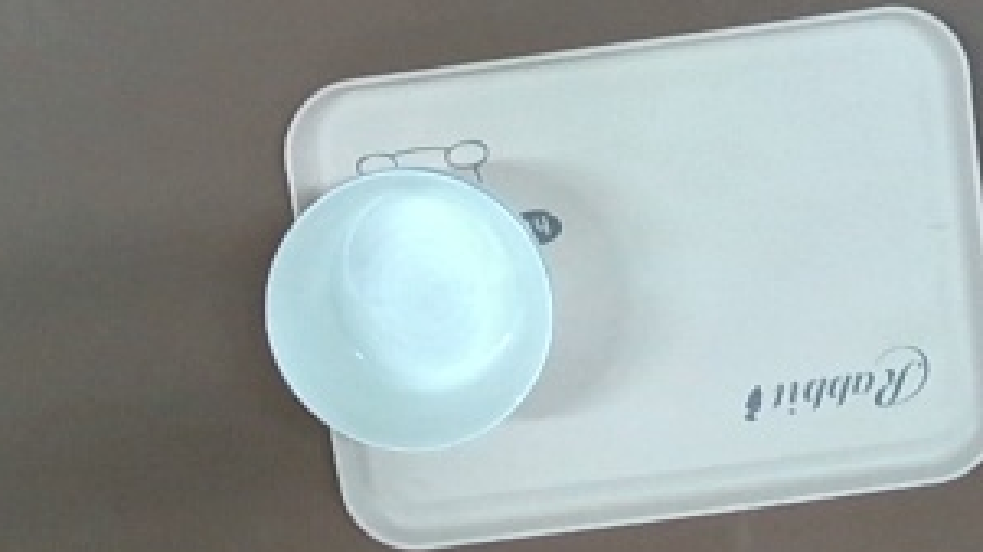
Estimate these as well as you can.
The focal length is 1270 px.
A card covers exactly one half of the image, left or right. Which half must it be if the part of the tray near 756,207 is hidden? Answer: right
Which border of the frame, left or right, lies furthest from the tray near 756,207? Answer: left
